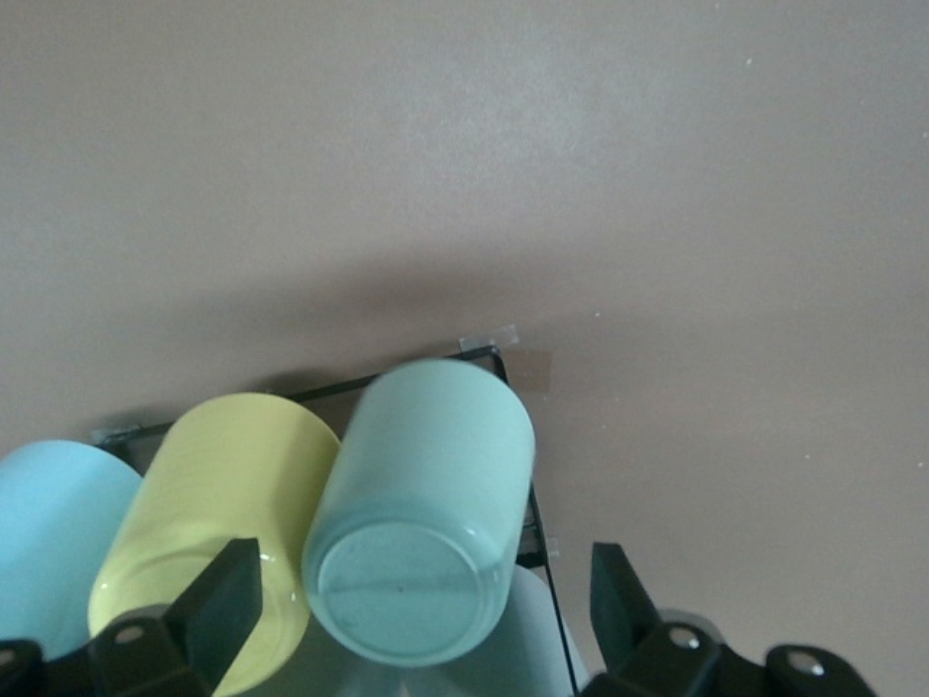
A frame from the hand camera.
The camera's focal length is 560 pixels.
**quick one: does the sky-blue cup at (51, 530) move right or left to get to the yellow cup at (218, 510)?**
right

**To reach the mint-green cup at (421, 530), does the sky-blue cup at (51, 530) need to go left or right, judging by the image?**
right

**Is a gripper opening of 4 centimeters too small to fit around the mint-green cup at (421, 530)? Yes or no?**
yes

